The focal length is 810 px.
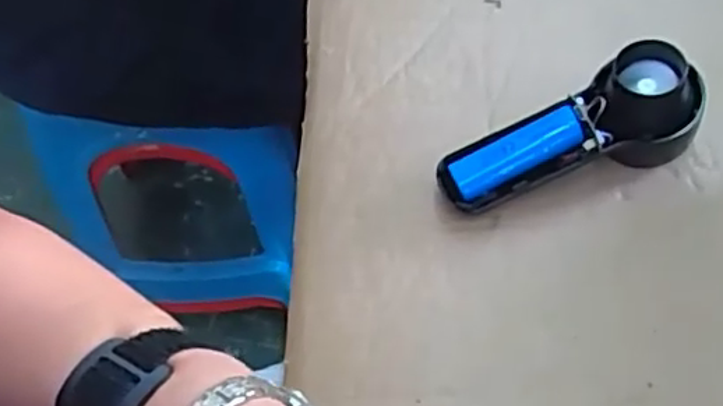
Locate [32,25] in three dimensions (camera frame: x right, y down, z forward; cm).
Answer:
(-27.0, -14.6, 72.6)

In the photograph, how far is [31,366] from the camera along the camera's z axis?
31.7cm

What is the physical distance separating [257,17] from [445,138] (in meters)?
0.305

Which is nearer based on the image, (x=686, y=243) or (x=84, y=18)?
(x=686, y=243)

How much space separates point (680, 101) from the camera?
0.404 metres

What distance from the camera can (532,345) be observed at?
39.5 cm

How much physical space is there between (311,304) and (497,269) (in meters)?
0.098

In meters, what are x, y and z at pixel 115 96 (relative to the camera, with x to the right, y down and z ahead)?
(-0.223, -0.096, 0.787)

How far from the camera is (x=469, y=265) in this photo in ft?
1.390

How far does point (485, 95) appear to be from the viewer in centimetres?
48.6

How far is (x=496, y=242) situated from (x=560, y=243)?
0.035 m

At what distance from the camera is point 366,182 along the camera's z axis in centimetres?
45.6

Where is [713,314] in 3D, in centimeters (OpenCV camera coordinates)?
(17.8, 5.6, 38.9)

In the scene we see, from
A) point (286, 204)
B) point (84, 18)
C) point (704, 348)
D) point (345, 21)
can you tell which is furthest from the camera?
point (286, 204)

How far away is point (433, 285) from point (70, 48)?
464 mm

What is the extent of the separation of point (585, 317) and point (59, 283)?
0.242 m

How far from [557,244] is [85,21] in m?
0.479

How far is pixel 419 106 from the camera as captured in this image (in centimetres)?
48.6

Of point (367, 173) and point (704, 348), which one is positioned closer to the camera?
point (704, 348)

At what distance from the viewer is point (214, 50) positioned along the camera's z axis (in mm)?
735

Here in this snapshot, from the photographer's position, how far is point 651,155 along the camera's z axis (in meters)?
0.436

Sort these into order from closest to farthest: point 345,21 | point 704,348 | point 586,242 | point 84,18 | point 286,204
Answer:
point 704,348, point 586,242, point 345,21, point 84,18, point 286,204

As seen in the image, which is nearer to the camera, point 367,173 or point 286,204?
point 367,173
